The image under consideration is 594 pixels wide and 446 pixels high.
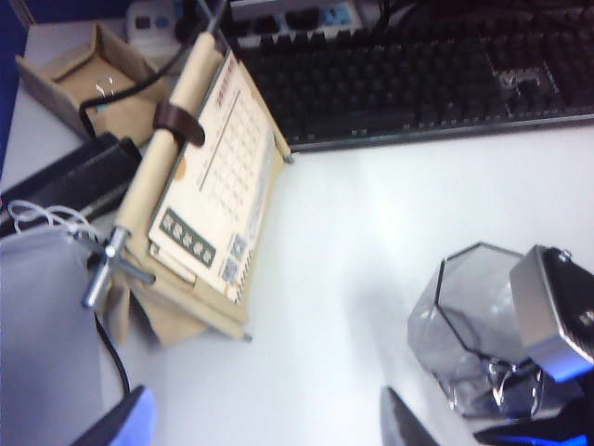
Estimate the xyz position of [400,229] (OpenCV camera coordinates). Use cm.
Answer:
(9.3, 0.5, 41.1)

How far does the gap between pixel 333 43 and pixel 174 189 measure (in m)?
0.295

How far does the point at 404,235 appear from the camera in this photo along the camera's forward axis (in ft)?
1.339

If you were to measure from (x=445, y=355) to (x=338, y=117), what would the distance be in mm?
251

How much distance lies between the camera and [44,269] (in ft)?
1.122

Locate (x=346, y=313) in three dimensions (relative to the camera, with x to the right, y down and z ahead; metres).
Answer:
(0.037, 0.078, 0.368)

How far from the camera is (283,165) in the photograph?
17.32 inches

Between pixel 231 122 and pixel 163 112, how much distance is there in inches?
2.91

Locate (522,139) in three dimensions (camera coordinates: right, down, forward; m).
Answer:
(0.243, -0.094, 0.472)

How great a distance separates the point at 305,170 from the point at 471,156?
7.16 inches

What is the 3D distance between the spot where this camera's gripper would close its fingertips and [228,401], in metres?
0.261

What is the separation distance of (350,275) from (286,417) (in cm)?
13.1

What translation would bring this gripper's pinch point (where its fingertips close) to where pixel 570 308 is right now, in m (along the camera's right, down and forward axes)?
(0.136, 0.003, 0.107)

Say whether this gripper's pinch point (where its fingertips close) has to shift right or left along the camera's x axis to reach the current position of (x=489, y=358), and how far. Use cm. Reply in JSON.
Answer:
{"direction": "right", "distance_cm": 12.1}

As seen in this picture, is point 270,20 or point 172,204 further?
point 270,20

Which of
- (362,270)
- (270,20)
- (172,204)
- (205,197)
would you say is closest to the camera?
(172,204)

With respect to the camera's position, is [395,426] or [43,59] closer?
[395,426]

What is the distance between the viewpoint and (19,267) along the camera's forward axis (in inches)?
13.42

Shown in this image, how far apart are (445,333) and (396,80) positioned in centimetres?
28.2

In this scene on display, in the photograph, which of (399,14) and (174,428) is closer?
(174,428)

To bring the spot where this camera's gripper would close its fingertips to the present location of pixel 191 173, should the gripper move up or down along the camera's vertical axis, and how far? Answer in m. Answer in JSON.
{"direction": "up", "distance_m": 0.072}

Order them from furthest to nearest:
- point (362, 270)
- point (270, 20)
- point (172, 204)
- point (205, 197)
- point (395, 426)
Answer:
point (270, 20), point (362, 270), point (205, 197), point (172, 204), point (395, 426)

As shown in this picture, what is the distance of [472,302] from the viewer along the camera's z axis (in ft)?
0.883

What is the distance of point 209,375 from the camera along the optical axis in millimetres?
339

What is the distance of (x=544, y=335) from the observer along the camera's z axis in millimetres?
209

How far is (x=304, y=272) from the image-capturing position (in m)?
0.385

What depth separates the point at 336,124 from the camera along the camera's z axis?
0.430 m
